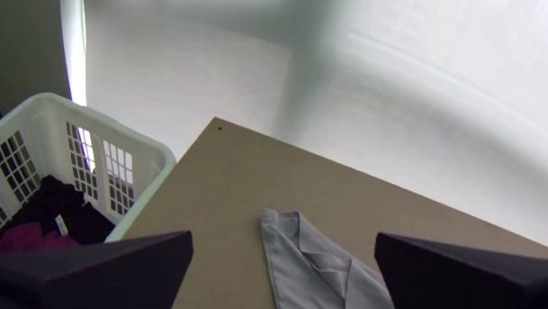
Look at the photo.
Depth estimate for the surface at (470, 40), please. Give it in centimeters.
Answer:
41.1 cm
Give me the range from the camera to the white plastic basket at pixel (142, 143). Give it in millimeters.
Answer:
498 mm
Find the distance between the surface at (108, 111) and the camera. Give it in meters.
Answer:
0.713 m
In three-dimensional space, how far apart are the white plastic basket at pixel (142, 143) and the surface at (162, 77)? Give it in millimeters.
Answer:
182 mm
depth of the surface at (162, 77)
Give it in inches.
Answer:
24.0 in
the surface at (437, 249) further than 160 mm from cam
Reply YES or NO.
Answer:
NO
